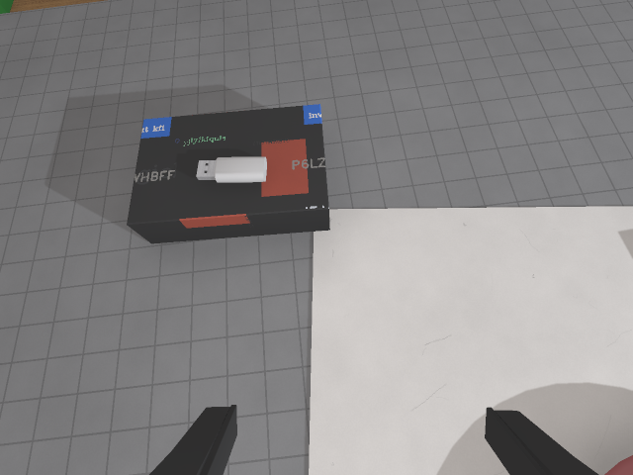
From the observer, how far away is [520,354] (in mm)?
208

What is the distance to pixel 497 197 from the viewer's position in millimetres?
249

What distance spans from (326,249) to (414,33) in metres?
0.220

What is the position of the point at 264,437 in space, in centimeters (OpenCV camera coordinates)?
(-2.9, 11.3, 19.9)

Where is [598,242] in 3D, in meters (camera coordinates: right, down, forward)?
(0.184, 0.004, 0.231)

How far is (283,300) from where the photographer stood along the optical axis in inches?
9.02

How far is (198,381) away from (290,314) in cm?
6.7

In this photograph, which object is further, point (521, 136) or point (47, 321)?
point (521, 136)

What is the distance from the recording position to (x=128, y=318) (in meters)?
0.230

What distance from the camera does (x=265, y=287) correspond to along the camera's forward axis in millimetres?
233

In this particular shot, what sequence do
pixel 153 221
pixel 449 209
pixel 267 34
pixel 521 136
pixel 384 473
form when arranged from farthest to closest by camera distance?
pixel 267 34 > pixel 521 136 > pixel 449 209 > pixel 153 221 > pixel 384 473

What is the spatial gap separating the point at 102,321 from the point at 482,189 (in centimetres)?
27.3

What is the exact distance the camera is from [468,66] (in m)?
0.297

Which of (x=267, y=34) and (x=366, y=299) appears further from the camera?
(x=267, y=34)

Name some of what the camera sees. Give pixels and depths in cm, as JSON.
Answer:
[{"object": "box", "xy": [235, 205], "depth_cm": 21.8}, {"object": "USB stick", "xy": [233, 169], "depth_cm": 21.8}]

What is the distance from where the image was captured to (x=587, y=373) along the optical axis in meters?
0.202

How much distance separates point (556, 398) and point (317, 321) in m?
0.140

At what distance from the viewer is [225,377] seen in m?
0.213
